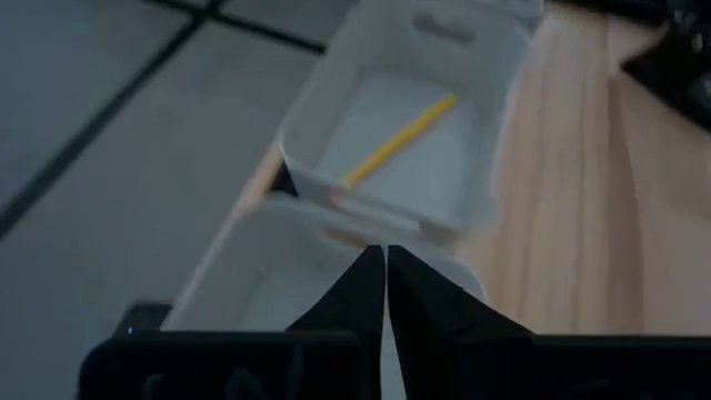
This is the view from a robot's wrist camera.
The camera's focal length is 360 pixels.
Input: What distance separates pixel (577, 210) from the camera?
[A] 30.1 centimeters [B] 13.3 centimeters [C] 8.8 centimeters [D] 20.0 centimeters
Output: A
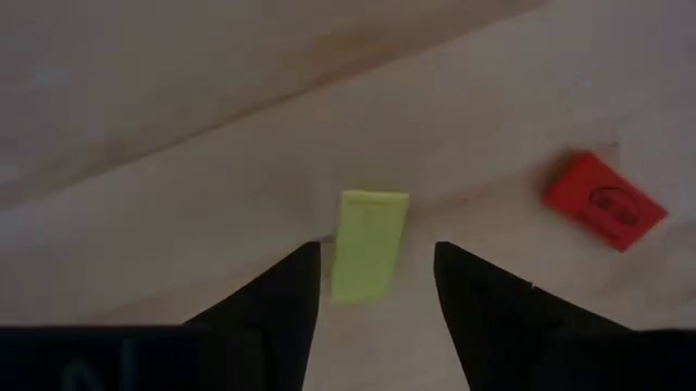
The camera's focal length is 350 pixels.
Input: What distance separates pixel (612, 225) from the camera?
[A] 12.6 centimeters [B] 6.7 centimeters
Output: A
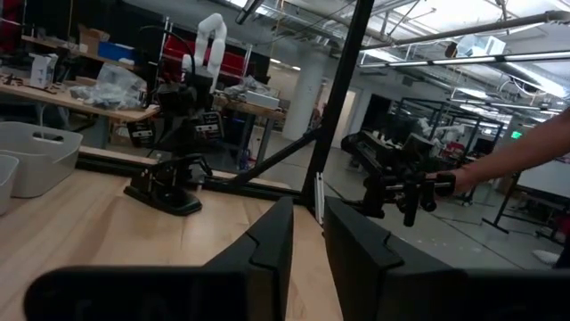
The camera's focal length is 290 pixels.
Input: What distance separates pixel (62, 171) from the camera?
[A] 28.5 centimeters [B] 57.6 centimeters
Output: B
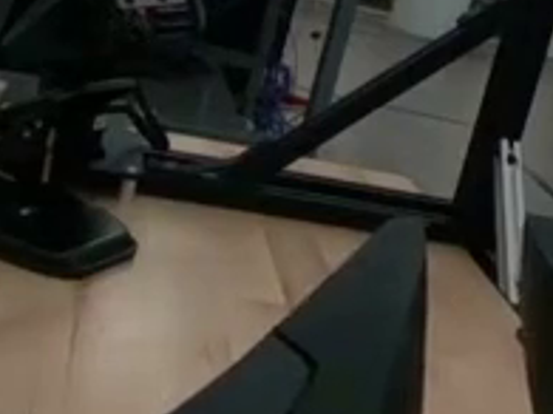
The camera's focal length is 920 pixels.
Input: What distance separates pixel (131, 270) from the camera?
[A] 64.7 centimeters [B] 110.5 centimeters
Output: A
